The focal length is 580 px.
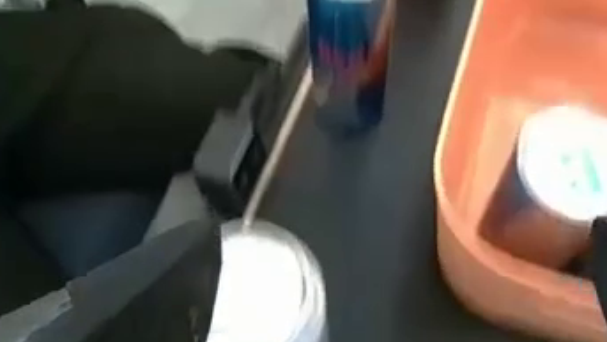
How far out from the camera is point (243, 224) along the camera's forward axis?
38.2 cm

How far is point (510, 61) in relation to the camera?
423 millimetres

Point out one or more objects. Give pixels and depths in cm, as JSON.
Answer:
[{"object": "blue can", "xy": [351, 0], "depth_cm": 30.5}, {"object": "white can", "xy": [262, 302], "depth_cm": 23.5}]

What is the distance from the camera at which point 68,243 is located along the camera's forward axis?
538 millimetres

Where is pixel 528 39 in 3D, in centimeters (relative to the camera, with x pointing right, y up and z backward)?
(17.4, 10.1, -43.0)

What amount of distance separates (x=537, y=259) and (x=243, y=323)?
153 mm

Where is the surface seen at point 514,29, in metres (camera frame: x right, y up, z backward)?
(0.161, 0.108, -0.425)

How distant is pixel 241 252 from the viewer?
0.246m

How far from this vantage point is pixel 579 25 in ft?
1.406

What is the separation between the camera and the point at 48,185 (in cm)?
55.7

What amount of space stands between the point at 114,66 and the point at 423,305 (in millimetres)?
374

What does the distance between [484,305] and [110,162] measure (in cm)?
36.7

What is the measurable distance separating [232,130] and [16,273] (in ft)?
0.879

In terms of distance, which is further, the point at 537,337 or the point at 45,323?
the point at 537,337

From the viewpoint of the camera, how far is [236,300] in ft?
0.773

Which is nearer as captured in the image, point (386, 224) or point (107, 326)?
point (107, 326)

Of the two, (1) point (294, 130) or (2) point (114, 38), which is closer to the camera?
(1) point (294, 130)

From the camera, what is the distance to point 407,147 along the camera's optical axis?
1.330ft
